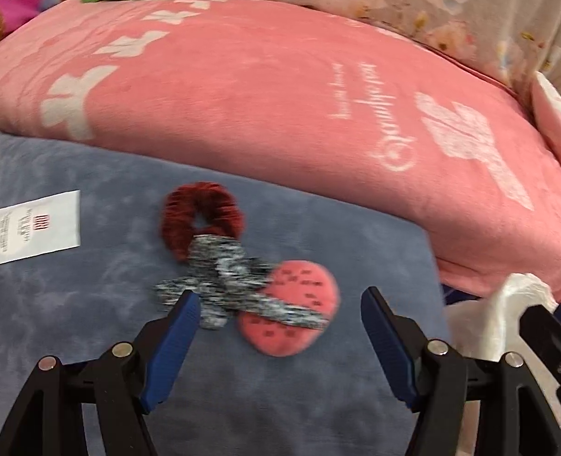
1. i need the depth for the spot at pixel x=387, y=70
44.7 cm
2. i need the depth for the spot at pixel x=312, y=411
17.6 cm
3. i need the depth for the spot at pixel x=67, y=174
24.0 cm
4. i need the depth for the spot at pixel x=131, y=378
6.6 cm
5. i need the depth for the spot at pixel x=293, y=175
29.0 cm
6. i need the depth for the spot at pixel x=161, y=274
21.4 cm
7. Need depth of the spot at pixel x=208, y=153 from the camera.
28.0 cm
8. What's the as-the-crow-flies distance from the spot at pixel x=67, y=174 to the spot at pixel x=131, y=378?
27.3 cm
